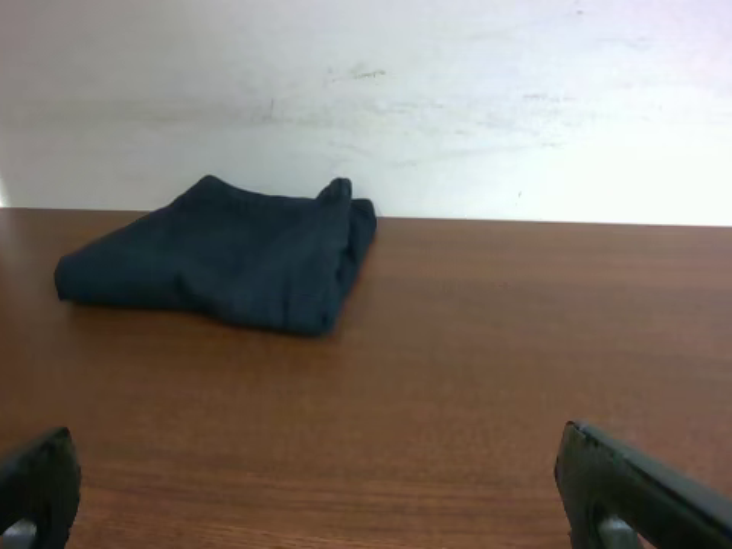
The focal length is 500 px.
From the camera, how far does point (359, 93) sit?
56.4cm

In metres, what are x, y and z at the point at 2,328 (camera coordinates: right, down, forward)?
(-0.326, 0.049, 0.414)

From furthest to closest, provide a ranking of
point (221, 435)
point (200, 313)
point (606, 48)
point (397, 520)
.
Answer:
point (606, 48) → point (200, 313) → point (221, 435) → point (397, 520)

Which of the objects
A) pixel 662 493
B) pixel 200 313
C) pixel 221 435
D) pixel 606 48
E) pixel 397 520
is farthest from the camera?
pixel 606 48

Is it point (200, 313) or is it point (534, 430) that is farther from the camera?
point (200, 313)

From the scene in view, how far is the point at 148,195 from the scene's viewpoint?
64.2 cm

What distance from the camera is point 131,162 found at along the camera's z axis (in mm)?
620

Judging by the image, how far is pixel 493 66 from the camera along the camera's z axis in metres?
0.54

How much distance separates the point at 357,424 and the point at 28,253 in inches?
18.08

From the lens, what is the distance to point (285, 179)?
619mm

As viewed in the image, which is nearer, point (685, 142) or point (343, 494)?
point (343, 494)

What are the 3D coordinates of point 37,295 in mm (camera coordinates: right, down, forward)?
(-327, 21, 462)

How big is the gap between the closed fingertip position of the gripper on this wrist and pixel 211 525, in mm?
209

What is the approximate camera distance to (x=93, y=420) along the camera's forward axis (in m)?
0.32

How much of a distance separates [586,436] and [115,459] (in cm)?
29.7

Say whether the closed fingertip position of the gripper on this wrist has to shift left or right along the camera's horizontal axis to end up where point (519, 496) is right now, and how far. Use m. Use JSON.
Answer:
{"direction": "right", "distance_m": 0.096}

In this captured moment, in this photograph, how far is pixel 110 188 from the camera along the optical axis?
0.64 meters

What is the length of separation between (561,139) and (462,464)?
16.36 inches

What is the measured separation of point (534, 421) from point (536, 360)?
0.07 metres

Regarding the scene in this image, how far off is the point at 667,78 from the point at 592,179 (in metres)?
0.12

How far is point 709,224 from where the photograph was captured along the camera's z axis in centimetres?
61.9

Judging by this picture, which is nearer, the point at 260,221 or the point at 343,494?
the point at 343,494

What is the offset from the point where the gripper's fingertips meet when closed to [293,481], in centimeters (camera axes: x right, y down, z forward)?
(-3.3, 8.8, 19.4)

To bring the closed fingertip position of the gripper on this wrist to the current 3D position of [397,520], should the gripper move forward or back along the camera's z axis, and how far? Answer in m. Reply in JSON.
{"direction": "forward", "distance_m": 0.175}

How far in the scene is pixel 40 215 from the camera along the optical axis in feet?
2.10

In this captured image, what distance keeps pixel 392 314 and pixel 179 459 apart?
0.22m

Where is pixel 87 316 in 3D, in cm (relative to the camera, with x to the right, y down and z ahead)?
(-25.5, 3.9, 43.1)
